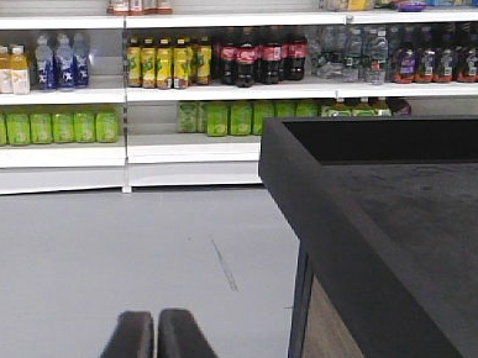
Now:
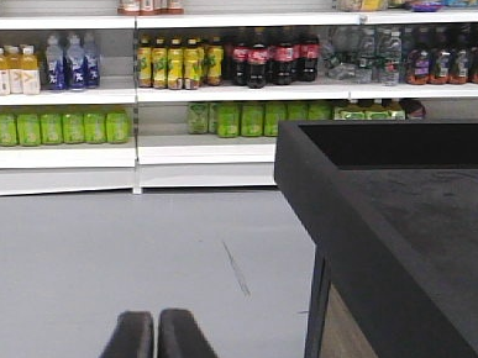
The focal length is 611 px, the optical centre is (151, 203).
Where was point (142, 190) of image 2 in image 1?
[132, 189]
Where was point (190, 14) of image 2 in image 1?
[179, 14]
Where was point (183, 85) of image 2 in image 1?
[172, 85]
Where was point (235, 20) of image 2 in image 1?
[223, 20]
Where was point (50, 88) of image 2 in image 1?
[39, 87]
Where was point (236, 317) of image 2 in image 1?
[225, 314]
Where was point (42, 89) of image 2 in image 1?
[32, 89]
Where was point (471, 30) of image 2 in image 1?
[455, 29]
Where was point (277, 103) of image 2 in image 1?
[265, 102]
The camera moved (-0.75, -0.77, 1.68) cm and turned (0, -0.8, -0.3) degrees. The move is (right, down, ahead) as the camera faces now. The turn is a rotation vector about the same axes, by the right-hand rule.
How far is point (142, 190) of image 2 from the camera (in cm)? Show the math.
Match in image 1: (132, 189)
Lens distortion: small
Without the rotation = (132, 189) rotated by (0, 0.8, 0.3) degrees = (141, 189)
Shift in x = 141 - 142 = -1 px, too small to triangulate
Depth: about 264.7 cm
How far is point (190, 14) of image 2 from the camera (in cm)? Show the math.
Match in image 1: (179, 14)
Lens distortion: small
Without the rotation = (179, 14) rotated by (0, 0.8, 0.3) degrees = (189, 14)
Shift in x = 189 - 190 = -1 px, too small to triangulate
Depth: about 261.6 cm
